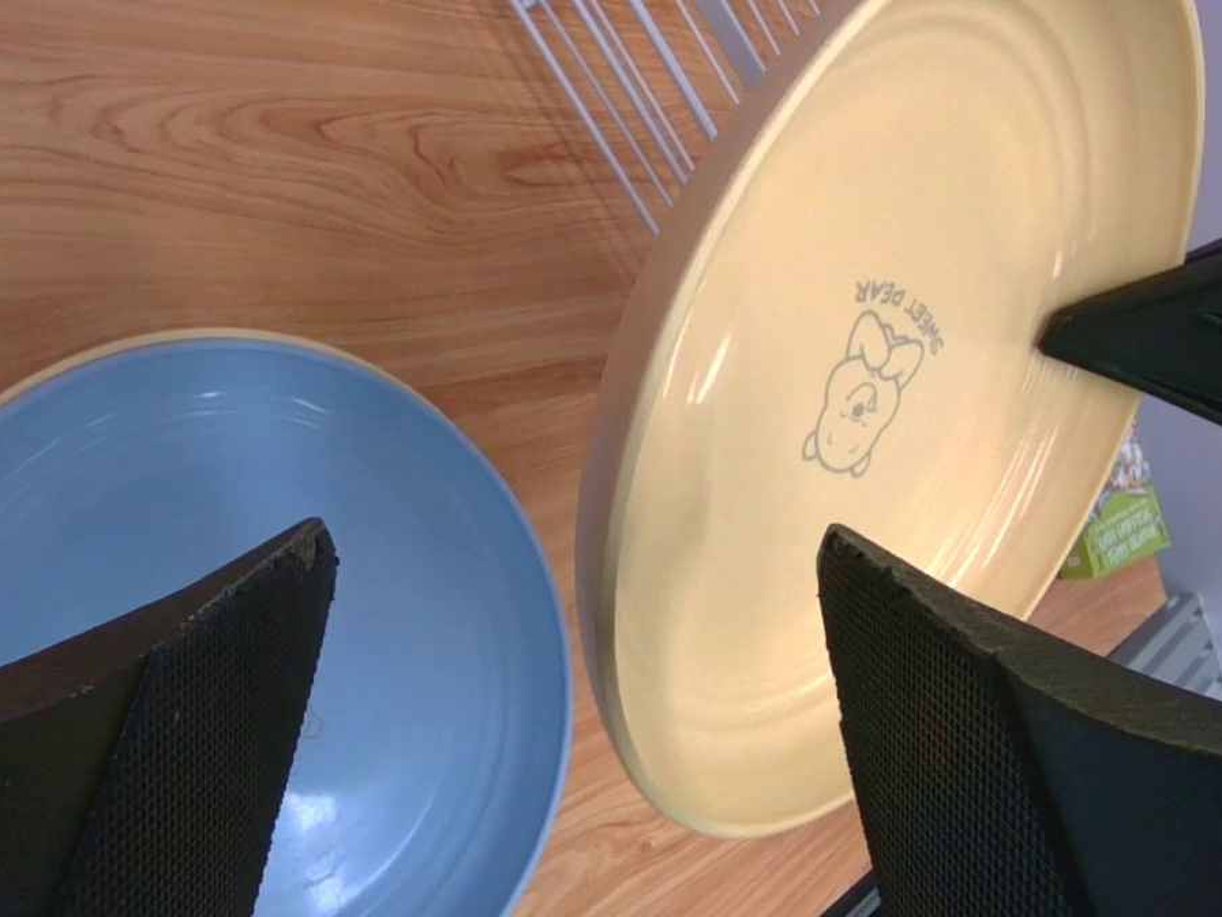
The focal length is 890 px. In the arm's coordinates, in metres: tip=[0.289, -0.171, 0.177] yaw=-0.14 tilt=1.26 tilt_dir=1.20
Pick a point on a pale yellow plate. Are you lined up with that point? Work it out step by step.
Pale yellow plate: pixel (902, 344)
Spot straight below the gripper: (572, 546)
Gap right in the picture ≈ 0.087 m
Gap up in the picture ≈ 0.057 m
Picture right, in the arm's axes = (cos(yaw), sin(yaw)) = (cos(-0.14), sin(-0.14)) = (0.990, -0.140)
Picture up, in the arm's axes = (-sin(yaw), cos(yaw)) = (0.140, 0.990)
Move = gap right · picture right + gap up · picture up = 0.087 · (0.990, -0.140) + 0.057 · (0.140, 0.990) = (0.094, 0.044) m
New position = tip + move = (0.289, -0.171) + (0.094, 0.044) = (0.383, -0.127) m
Distance to move = √(0.094² + 0.044²) = 0.104 m
Lined up (within 0.02 m)? 0.104 ≥ 0.02, so no
